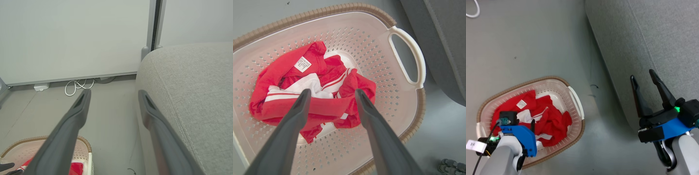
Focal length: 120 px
How far does the camera sit from the bunched clothing at (284,70)?
212 millimeters
How far does the camera sit from the basket at (279,24)?
157 millimeters
How far does the camera sit from the spot at (309,45)?
223 millimeters
How far does the camera sit from the spot at (394,69)?
243 millimeters
How far does the camera sit from the spot at (395,57)?
231 millimeters
How far does the camera sit from the spot at (454,94)?
346 millimeters
how far between the basket at (279,24) and the bunched clothing at (284,70)
84 millimeters
Checking: how far is the spot at (250,53) from my camera right now?
168 millimeters
